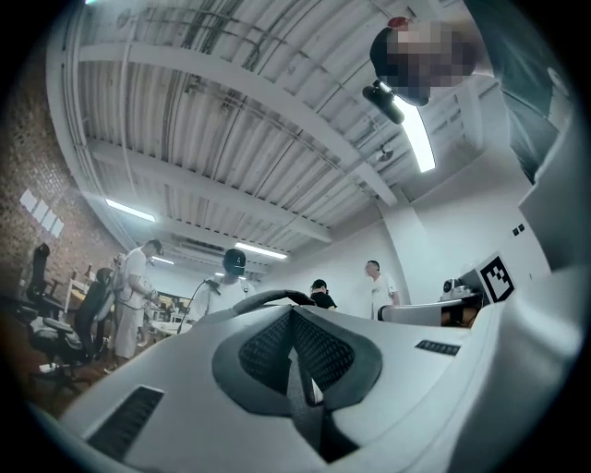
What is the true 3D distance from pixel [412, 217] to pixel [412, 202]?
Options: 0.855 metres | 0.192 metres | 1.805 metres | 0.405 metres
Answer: 0.405 metres
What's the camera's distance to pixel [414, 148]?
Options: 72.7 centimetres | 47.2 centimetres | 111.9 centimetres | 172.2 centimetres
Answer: 111.9 centimetres
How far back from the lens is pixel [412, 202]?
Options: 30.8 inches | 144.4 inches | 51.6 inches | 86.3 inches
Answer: 86.3 inches
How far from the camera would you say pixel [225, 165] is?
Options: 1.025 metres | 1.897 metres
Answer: 1.897 metres
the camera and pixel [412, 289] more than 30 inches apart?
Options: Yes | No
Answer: Yes
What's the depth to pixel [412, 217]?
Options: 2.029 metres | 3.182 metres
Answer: 2.029 metres
